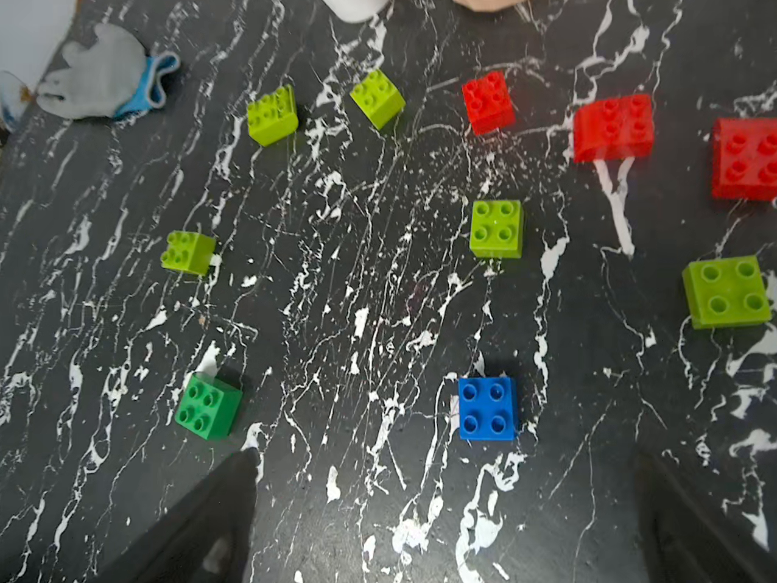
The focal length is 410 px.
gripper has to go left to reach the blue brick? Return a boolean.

False

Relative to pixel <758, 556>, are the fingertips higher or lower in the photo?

Higher

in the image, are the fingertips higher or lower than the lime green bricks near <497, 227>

Lower

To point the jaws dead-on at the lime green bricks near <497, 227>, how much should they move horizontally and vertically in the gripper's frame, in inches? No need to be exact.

right by 1 / down by 1

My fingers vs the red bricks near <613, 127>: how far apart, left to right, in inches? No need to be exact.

right by 4

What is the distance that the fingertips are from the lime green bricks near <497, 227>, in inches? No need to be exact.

7

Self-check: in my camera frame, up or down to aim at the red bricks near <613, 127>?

up

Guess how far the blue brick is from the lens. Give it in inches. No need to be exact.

9

